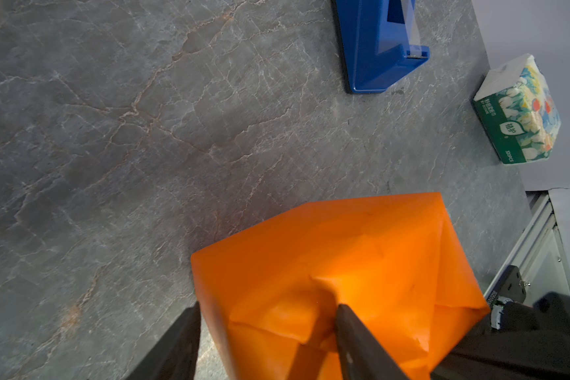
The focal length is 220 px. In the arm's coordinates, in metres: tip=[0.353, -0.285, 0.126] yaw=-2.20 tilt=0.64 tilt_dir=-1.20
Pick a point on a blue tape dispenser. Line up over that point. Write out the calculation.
Blue tape dispenser: at (380, 44)
Where the gripper would land: (260, 322)
Gap right in the picture ≈ 0.159 m
Gap up in the picture ≈ 0.202 m
Picture right, in the arm's axes = (cos(yaw), sin(yaw)) = (cos(-2.20), sin(-2.20)) = (-0.589, -0.808)
Picture up, in the arm's axes = (-sin(yaw), cos(yaw)) = (0.808, -0.589)
Move = gap right × picture right + gap up × picture up = 0.159 × (-0.589, -0.808) + 0.202 × (0.808, -0.589) = (0.070, -0.247) m
Target = tip + move = (0.353, -0.285) + (0.070, -0.247) = (0.423, -0.532) m
Distance to move = √(0.070² + (-0.247)²) = 0.257 m
Lined up to begin with (within 0.02 m)? 0.257 ≥ 0.02, so no
